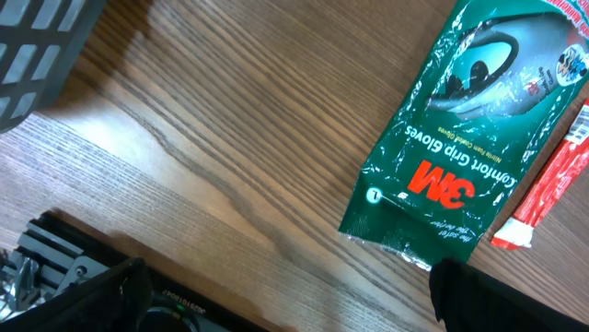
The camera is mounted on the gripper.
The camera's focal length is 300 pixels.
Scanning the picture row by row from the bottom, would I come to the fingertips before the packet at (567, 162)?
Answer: Yes
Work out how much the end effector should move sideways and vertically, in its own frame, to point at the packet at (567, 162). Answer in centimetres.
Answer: Right by 24.8 centimetres / down by 4.2 centimetres
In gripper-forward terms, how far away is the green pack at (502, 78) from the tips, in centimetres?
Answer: Approximately 17.2 centimetres
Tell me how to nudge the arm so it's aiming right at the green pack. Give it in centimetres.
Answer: Right by 16.5 centimetres / up by 3.2 centimetres
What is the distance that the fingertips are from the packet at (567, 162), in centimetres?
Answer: Approximately 30.5 centimetres
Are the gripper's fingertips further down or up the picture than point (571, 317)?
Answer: Up
